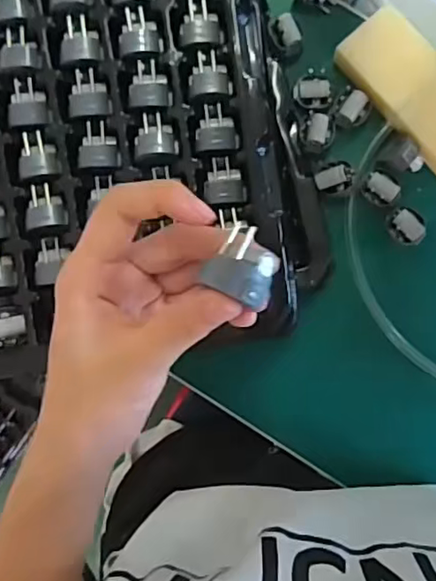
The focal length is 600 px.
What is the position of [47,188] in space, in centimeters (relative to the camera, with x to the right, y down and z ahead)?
(-10.5, -6.4, 37.7)

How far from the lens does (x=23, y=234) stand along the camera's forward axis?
374 mm

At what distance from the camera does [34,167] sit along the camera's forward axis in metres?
0.375

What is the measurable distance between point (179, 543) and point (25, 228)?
0.685 ft

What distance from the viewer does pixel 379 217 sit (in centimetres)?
41.9

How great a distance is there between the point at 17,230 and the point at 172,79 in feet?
0.433

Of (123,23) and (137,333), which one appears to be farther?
(123,23)

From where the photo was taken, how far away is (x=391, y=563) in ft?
0.965

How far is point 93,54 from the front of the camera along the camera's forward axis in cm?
36.6

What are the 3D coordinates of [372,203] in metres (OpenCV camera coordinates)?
(0.110, -0.062, 0.417)

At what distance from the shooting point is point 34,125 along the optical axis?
1.222 ft

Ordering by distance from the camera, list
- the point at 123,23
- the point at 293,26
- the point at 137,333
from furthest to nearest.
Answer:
the point at 293,26
the point at 123,23
the point at 137,333

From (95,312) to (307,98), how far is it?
0.252 metres

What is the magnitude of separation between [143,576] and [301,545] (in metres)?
0.085

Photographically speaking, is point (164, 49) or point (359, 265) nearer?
point (164, 49)

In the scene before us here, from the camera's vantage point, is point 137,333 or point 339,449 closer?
point 137,333

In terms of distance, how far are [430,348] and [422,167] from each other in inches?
5.12

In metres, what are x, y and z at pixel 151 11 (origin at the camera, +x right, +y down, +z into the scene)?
(-0.040, -0.170, 0.361)

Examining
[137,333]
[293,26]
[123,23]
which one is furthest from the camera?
[293,26]

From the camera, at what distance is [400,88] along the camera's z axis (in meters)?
0.396

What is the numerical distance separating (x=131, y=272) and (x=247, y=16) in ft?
0.668

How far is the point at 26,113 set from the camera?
14.59 inches

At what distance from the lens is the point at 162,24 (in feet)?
1.176
